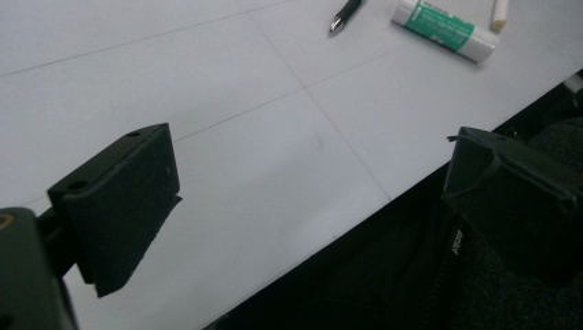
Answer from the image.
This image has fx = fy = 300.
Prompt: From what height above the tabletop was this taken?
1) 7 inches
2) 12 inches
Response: 1)

